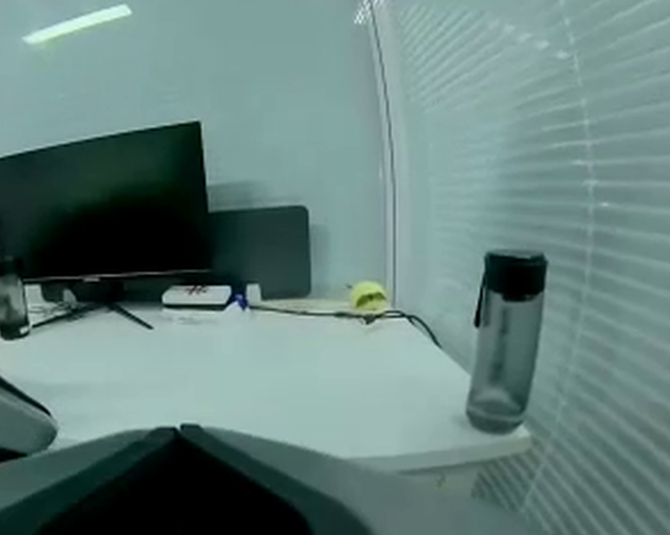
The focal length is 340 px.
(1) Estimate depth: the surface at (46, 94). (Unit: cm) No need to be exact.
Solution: 70
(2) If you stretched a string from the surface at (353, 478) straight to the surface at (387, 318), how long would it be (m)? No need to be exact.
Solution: 0.75
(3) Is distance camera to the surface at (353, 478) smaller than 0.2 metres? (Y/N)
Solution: Y.
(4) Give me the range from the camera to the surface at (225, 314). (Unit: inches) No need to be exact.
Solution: 29
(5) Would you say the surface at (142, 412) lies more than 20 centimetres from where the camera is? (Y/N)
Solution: Y.
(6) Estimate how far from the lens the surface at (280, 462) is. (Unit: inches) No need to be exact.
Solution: 3
